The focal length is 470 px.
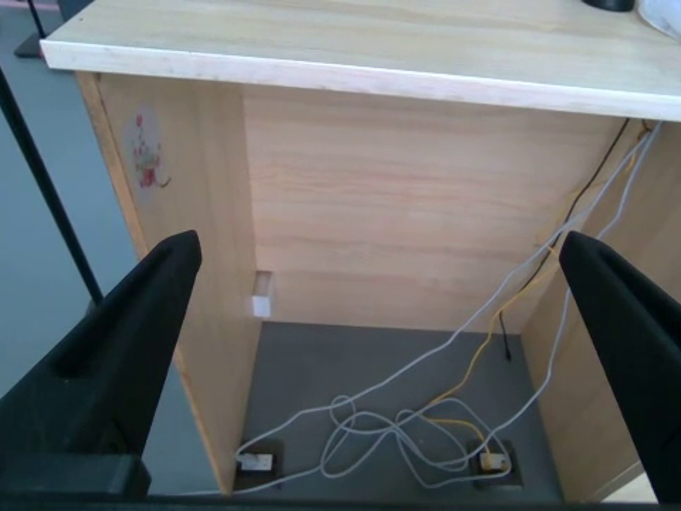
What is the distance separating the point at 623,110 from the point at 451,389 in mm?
1014

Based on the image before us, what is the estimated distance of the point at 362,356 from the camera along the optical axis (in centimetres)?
129.6

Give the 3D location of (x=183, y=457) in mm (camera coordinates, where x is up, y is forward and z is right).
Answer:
(-441, 1047, -339)

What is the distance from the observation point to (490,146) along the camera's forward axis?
94.9 cm

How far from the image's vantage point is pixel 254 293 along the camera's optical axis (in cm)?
116.0

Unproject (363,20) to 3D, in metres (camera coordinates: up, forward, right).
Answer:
(0.190, 0.390, 0.020)

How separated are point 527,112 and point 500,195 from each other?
0.193 metres

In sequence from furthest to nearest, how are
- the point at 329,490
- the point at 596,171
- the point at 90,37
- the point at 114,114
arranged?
the point at 329,490
the point at 596,171
the point at 114,114
the point at 90,37

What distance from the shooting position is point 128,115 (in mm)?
430

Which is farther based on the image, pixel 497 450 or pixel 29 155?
pixel 497 450

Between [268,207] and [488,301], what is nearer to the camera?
[268,207]

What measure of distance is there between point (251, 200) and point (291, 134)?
190mm

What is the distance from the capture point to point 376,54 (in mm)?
349

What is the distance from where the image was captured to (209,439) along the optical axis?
81.7 cm

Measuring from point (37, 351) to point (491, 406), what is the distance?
3.904 ft

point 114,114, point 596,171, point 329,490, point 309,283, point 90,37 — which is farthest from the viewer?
point 309,283

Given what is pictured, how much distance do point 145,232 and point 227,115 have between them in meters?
0.351

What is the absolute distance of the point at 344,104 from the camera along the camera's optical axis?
2.926ft

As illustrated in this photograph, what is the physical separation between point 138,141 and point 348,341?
3.149ft

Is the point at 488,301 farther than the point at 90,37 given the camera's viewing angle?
Yes

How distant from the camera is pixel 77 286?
139.8cm

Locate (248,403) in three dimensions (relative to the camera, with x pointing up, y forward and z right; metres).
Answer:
(-0.371, 1.198, -0.225)

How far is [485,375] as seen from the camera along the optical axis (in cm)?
127.6
